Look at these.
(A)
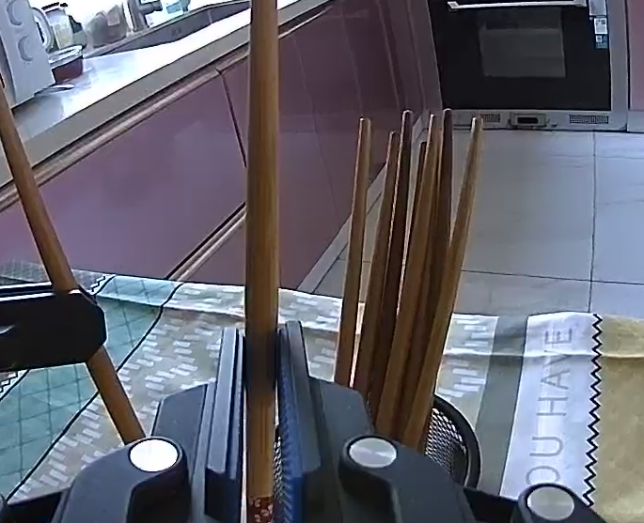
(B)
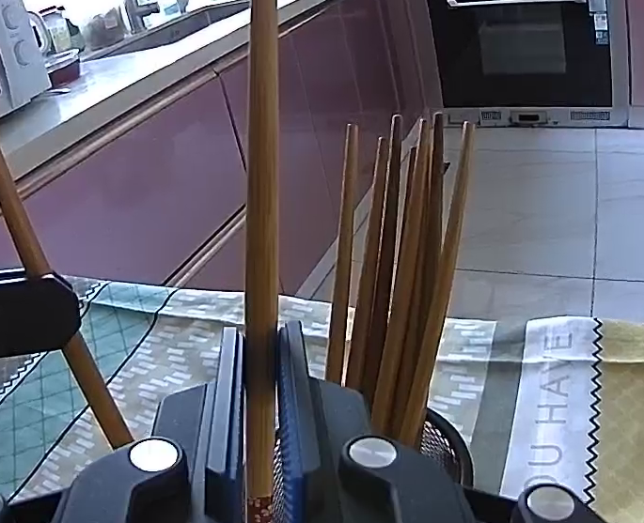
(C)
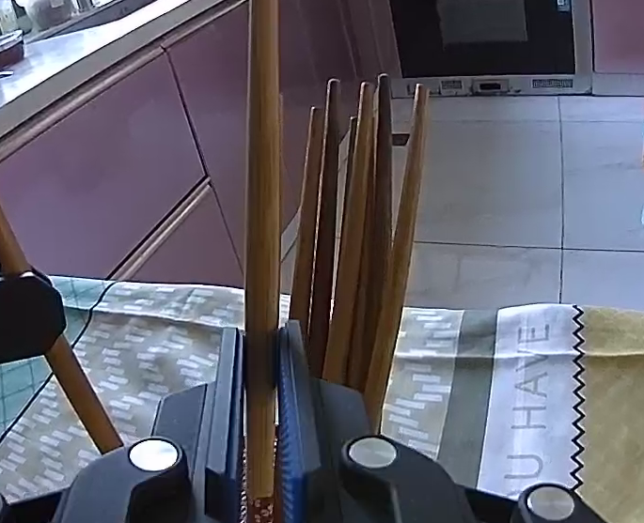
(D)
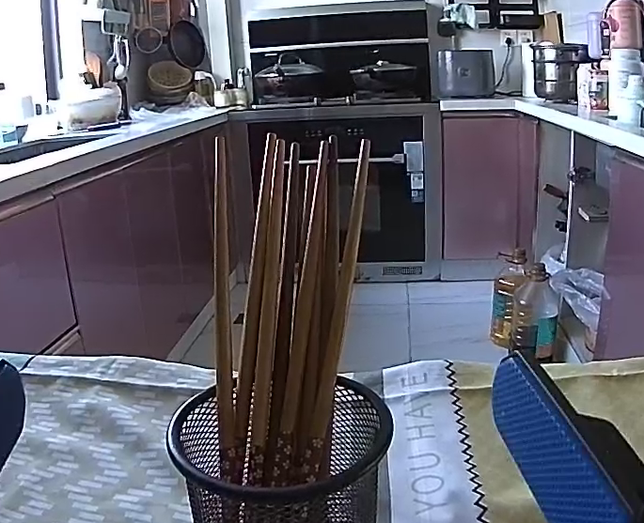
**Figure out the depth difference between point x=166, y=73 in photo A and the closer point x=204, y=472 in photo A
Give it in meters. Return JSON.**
{"value_m": 0.92}

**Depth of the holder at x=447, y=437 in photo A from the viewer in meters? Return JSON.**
{"value_m": 0.23}

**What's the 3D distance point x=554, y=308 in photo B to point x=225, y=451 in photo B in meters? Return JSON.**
{"value_m": 1.49}

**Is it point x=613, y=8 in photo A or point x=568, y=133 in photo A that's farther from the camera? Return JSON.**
{"value": "point x=568, y=133 in photo A"}

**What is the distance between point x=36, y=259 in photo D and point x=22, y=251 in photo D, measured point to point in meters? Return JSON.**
{"value_m": 0.05}

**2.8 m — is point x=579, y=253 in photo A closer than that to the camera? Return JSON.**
{"value": true}

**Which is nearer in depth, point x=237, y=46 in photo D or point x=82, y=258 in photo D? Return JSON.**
{"value": "point x=82, y=258 in photo D"}

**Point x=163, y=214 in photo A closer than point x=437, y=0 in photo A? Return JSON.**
{"value": true}

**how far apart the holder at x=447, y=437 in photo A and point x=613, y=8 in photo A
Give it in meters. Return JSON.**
{"value_m": 2.21}

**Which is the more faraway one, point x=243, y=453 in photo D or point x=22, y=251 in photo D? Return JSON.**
{"value": "point x=22, y=251 in photo D"}

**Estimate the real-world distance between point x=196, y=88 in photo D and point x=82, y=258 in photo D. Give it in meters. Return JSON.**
{"value_m": 1.69}

